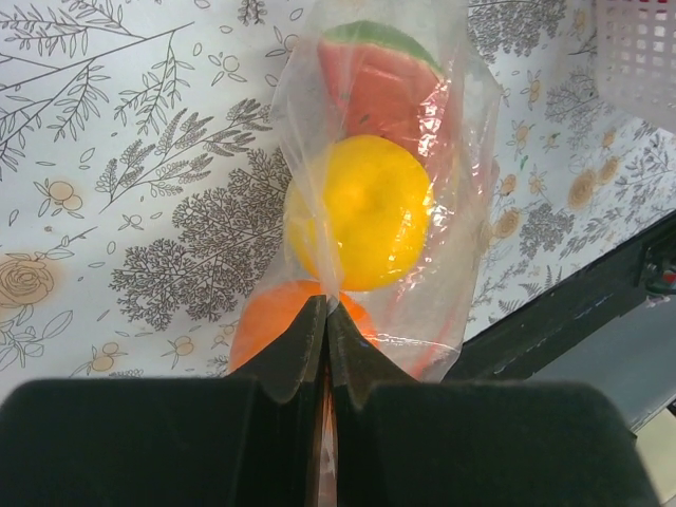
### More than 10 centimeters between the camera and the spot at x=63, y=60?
Yes

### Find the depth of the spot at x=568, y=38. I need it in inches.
12.8 inches

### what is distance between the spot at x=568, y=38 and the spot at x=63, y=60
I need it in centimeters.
35.0 centimeters

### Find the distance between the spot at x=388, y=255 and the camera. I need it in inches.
7.2 inches

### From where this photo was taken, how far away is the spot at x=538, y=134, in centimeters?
35.2 centimeters

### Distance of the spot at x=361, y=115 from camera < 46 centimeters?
Yes

